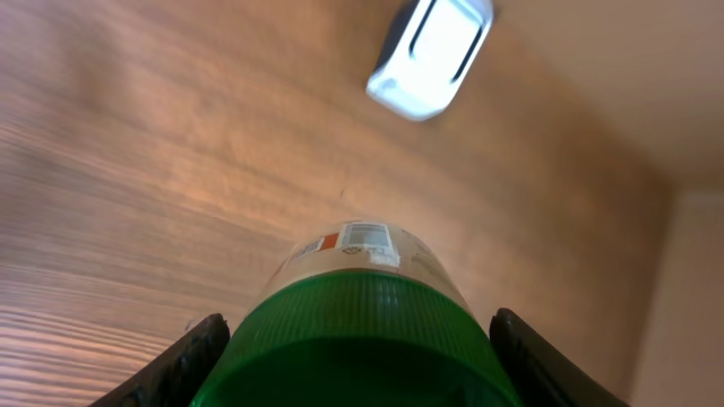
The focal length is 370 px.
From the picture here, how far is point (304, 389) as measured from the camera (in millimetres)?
65

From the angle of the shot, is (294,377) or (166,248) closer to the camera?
(294,377)

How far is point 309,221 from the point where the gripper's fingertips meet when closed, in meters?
0.315

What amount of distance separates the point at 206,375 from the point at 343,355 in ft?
0.097

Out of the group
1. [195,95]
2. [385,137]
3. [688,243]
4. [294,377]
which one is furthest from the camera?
[688,243]

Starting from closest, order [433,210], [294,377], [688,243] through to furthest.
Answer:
[294,377]
[433,210]
[688,243]

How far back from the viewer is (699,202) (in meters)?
0.786

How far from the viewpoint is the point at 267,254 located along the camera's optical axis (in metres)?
0.383

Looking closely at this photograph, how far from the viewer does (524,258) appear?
0.580m

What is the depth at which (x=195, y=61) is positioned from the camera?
0.343 meters

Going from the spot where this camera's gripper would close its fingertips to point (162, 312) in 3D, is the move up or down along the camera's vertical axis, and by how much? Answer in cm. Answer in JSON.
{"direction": "down", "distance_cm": 6.7}

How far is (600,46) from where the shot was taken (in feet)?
1.633

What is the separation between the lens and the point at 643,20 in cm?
43.7

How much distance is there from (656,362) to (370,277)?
97.1 cm

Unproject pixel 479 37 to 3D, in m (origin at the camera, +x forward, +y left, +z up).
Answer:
(0.403, -0.128, 0.184)

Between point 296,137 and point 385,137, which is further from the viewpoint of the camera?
point 385,137

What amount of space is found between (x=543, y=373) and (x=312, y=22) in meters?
0.413

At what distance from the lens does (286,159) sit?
0.389 meters

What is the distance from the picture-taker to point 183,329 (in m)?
0.347

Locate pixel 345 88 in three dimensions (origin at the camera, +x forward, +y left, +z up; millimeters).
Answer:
(419, 20, 132)

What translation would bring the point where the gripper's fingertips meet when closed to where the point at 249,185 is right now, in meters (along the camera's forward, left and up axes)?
(0.277, 0.114, 0.052)

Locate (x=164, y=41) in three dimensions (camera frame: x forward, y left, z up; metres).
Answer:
(0.331, 0.180, 0.148)

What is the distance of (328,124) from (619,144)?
0.611 metres

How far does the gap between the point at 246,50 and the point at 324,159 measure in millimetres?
136

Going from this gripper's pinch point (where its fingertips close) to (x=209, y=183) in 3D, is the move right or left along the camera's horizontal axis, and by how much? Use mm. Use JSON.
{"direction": "left", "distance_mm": 147}

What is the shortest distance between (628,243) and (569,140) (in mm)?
284

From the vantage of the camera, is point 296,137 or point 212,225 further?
point 296,137
